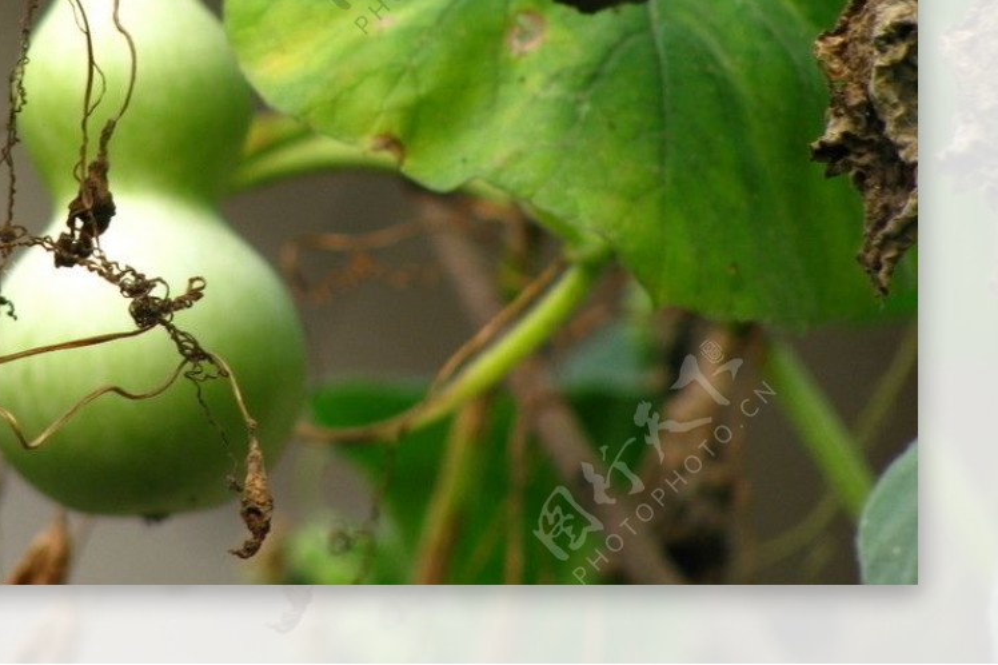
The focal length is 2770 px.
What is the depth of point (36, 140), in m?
0.847
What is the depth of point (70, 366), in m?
0.810
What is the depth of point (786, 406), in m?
0.999
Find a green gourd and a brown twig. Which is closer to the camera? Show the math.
Green gourd: at (143, 239), depth ≈ 84.4 cm
Brown twig: at (543, 399), depth ≈ 109.7 cm
Depths: 84.4 < 109.7
Closer to the camera: green gourd
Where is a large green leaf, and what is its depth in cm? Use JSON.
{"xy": [543, 68], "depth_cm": 88.0}
